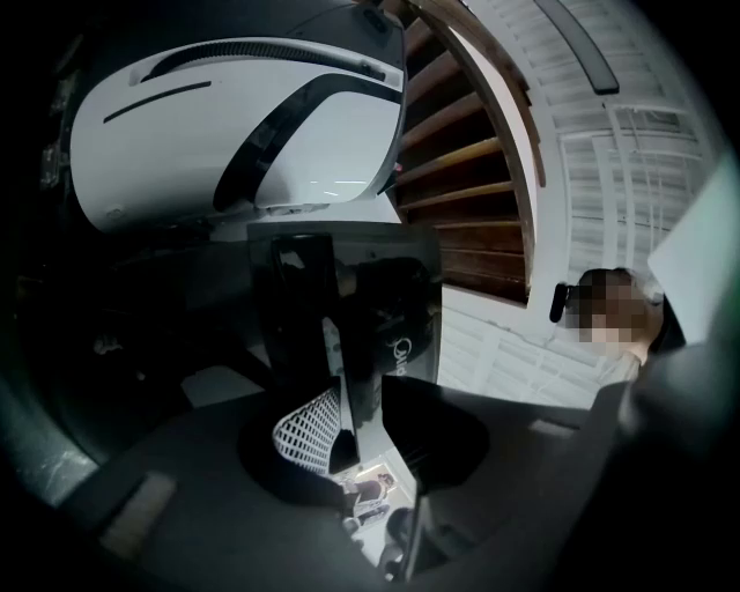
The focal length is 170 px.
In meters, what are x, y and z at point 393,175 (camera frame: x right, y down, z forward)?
(0.107, -0.430, 0.556)

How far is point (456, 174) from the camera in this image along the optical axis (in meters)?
1.09

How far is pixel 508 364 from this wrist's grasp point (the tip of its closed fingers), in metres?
2.35

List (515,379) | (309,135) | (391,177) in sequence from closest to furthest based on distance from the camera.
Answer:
1. (309,135)
2. (391,177)
3. (515,379)

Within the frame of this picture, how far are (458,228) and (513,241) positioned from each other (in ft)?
1.79

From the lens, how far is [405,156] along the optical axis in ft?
4.23

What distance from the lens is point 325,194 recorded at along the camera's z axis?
0.45 metres

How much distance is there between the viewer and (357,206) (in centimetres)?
165.8

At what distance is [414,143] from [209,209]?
1512mm

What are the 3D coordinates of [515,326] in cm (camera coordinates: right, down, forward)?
(138.4, 30.1, 129.7)

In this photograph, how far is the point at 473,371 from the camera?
205.6 cm

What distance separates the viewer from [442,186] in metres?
1.23

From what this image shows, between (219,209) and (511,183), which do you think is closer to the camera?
(219,209)

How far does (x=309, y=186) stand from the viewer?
385mm

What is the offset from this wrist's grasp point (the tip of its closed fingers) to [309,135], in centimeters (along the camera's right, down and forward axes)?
(-12.3, -38.7, 17.4)

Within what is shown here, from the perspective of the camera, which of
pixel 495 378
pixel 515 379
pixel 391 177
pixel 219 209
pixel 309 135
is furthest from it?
pixel 495 378

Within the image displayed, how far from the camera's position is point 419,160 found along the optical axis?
117.6 centimetres

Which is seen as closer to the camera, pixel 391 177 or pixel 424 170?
pixel 391 177

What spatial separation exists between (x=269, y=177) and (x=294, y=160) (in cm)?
6.4

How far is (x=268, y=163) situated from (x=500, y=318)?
1.95 metres

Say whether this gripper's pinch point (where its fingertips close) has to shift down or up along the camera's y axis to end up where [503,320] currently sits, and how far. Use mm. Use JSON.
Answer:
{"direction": "down", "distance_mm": 204}

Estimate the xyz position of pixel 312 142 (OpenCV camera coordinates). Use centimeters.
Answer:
(-11.0, -32.3, 29.6)

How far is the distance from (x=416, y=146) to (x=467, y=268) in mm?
1265

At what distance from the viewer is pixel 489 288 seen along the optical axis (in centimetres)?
160.1

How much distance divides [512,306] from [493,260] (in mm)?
461

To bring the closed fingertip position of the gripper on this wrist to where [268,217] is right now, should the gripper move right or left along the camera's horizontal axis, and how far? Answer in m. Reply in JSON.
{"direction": "left", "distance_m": 0.724}
